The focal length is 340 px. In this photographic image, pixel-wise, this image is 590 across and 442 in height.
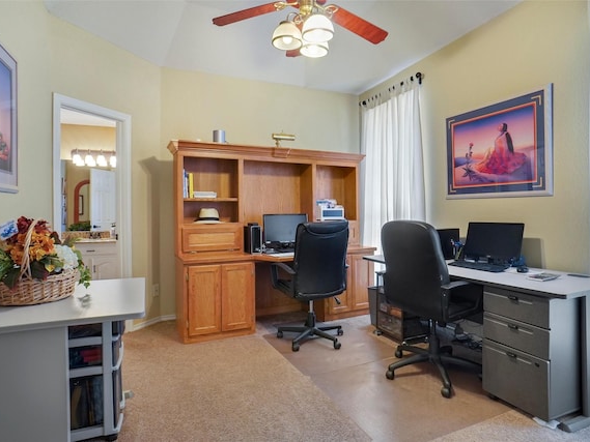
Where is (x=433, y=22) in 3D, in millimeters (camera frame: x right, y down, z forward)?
(1265, -1812, 3116)

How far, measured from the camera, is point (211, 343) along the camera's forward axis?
3.13m

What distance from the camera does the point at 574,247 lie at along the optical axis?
2.31 metres

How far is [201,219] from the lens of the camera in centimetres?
354

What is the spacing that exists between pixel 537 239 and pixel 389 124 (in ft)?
6.77

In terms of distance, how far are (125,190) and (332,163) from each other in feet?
7.29

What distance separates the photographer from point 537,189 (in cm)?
253

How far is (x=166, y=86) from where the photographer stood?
3730mm

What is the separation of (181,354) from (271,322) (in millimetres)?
1093

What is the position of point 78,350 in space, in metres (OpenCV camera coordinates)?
(-1.09, 0.65, 1.75)

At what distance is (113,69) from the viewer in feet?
10.7

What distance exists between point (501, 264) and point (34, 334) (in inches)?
113

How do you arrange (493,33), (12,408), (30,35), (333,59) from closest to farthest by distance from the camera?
(12,408), (30,35), (493,33), (333,59)

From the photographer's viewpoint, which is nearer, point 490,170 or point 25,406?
point 25,406

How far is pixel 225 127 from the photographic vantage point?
399 cm

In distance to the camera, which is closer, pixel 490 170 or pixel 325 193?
pixel 490 170

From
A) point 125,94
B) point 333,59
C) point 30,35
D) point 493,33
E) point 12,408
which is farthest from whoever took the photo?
point 333,59

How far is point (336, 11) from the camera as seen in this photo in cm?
222

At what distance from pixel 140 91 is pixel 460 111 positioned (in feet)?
10.3

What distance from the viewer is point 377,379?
7.95 ft

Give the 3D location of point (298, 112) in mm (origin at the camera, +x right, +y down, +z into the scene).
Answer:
(41, -1384, 4375)

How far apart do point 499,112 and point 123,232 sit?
3.53 meters

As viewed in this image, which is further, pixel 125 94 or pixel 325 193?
pixel 325 193
